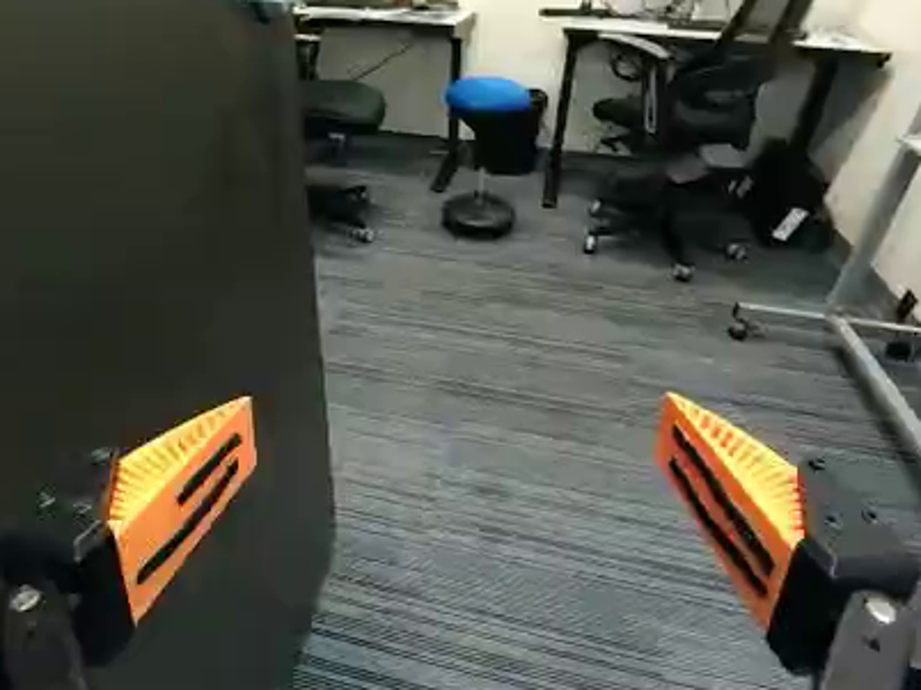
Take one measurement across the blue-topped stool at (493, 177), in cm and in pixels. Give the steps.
Actual size ≈ 62.0 cm
Edge pixels: (491, 238), (497, 77)
Apparent size = sqrt((497 - 491)^2 + (238 - 77)^2) = 161 px
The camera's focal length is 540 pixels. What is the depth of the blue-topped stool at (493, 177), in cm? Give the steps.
Distance from the camera = focal length * actual size / apparent size = 540 * 62.0 / 161 = 208.0 cm
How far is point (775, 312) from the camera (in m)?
1.71
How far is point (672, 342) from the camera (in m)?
1.70
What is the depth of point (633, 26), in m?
2.25
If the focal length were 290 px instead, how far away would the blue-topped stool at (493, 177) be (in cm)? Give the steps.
Distance from the camera = focal length * actual size / apparent size = 290 * 62.0 / 161 = 111.7 cm
